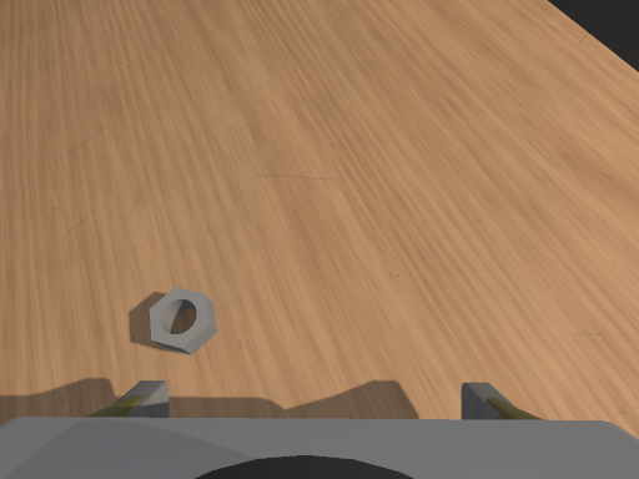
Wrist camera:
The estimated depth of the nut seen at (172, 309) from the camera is 185 mm.
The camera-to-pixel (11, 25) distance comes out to 311 mm.
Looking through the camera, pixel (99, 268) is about 205 mm away.
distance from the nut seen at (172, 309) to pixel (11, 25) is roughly 296 mm
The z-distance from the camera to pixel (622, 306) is 181 mm.
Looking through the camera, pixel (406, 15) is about 290 mm away.
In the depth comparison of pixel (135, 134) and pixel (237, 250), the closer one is pixel (237, 250).
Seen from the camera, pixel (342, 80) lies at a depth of 262 mm.
